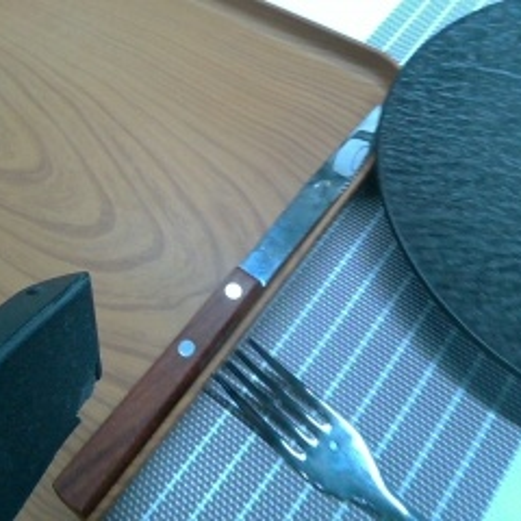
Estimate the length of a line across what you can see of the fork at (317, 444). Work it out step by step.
Actual span ≈ 2.4 cm
Endpoints: (296, 469), (342, 417)
Apparent span = √((342 - 296)² + (469 - 417)²) = 69 px
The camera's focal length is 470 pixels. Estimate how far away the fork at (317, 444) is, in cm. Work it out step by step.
Distance from the camera = focal length × actual span / apparent span = 470 × 2.4 / 69 = 16.3 cm
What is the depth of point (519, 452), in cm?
16.1
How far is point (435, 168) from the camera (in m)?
0.194
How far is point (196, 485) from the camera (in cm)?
16.2
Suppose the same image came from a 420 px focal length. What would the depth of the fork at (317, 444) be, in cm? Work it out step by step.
Distance from the camera = focal length × actual span / apparent span = 420 × 2.4 / 69 = 14.6 cm
